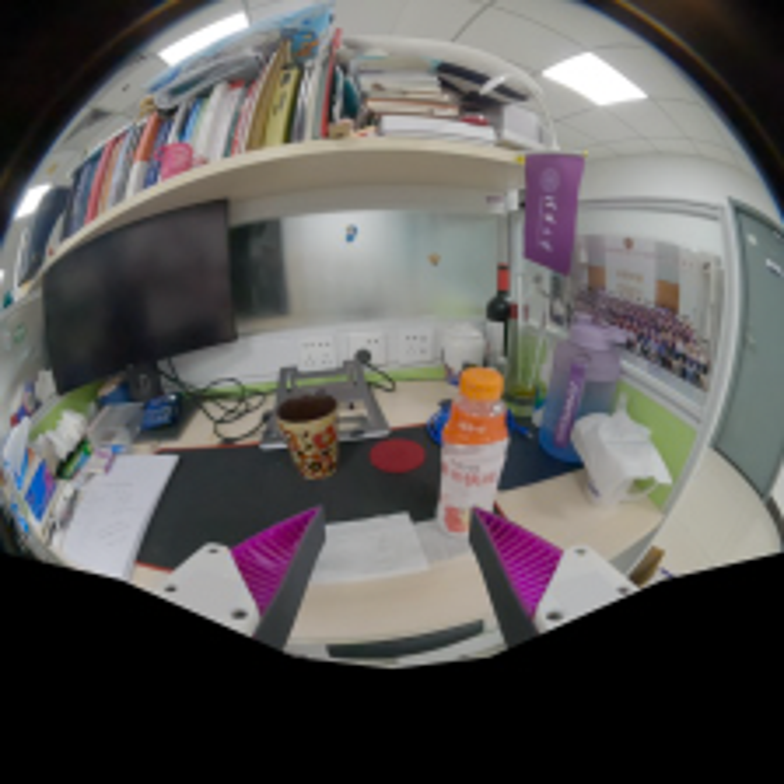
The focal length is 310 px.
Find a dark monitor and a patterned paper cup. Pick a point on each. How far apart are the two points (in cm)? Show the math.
Dark monitor: at (159, 288), depth ~ 47.0 cm
Patterned paper cup: at (313, 411), depth ~ 45.4 cm
Difference across the image ~ 44.4 cm
Depth difference = 47.0 - 45.4 = 1.6 cm
Total distance = sqrt(difference across the image**2 + depth difference**2) = sqrt(44.4**2 + 1.6**2) = 44.4 cm
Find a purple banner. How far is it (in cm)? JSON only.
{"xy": [551, 176], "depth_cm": 32.8}
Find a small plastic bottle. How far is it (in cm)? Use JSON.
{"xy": [474, 435], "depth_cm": 25.1}
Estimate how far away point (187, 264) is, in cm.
48.3
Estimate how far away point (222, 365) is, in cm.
66.0
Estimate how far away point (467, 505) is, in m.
0.286
